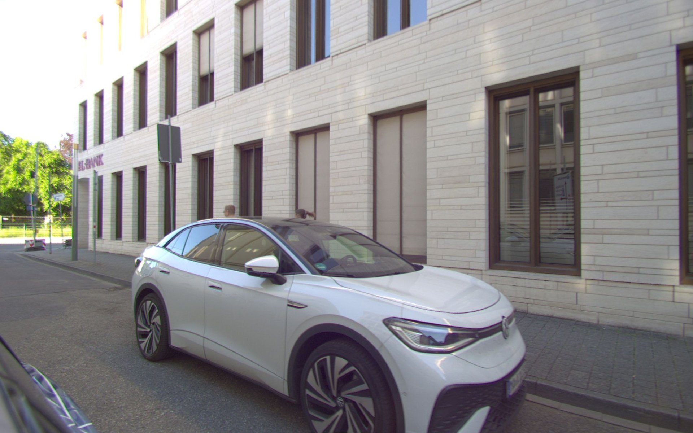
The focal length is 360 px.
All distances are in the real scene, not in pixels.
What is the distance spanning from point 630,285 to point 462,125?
334 centimetres

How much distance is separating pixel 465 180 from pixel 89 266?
12.5m

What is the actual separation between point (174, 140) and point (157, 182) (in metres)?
5.37

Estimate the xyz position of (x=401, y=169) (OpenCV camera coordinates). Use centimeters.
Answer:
(121, -91, 727)

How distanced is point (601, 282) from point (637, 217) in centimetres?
97

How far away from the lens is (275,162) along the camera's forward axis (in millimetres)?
9332

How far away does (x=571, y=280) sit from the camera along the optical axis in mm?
5229

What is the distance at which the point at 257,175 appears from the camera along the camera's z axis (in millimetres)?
10311

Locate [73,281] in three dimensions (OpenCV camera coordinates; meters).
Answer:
(-7.22, 1.73, 9.69)

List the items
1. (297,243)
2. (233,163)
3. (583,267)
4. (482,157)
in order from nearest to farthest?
(297,243), (583,267), (482,157), (233,163)

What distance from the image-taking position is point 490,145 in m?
6.09

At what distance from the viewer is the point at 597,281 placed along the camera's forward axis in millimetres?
5040

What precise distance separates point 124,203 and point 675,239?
57.2 feet

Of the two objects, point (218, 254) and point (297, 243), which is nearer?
point (297, 243)

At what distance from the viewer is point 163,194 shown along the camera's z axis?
13.6m

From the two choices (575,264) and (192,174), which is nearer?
(575,264)

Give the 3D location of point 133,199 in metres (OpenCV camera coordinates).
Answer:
(-8.69, -0.64, 15.04)

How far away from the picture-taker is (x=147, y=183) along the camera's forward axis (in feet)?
46.2

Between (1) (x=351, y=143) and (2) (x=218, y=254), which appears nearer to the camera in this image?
(2) (x=218, y=254)

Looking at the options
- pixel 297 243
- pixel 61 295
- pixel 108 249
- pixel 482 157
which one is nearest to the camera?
pixel 297 243

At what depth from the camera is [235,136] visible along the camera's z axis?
10.5 meters

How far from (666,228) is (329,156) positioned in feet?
19.9

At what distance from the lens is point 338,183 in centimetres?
802
